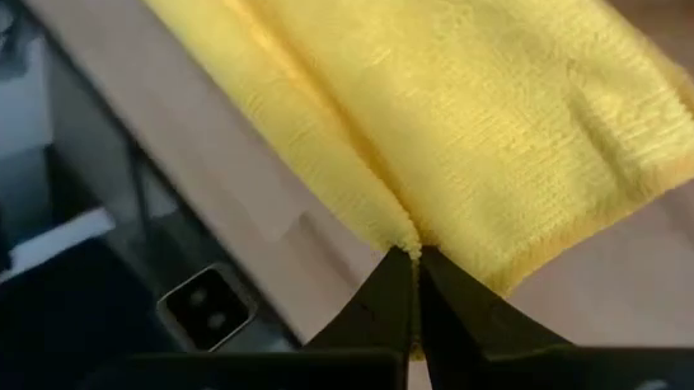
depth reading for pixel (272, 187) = 21 cm.
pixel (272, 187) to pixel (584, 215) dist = 14 cm.
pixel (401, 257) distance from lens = 10 cm.
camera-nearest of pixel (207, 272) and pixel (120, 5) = Pixel (120, 5).
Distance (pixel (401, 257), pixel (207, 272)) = 19 cm.
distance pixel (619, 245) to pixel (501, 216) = 4 cm.
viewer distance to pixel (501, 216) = 11 cm.
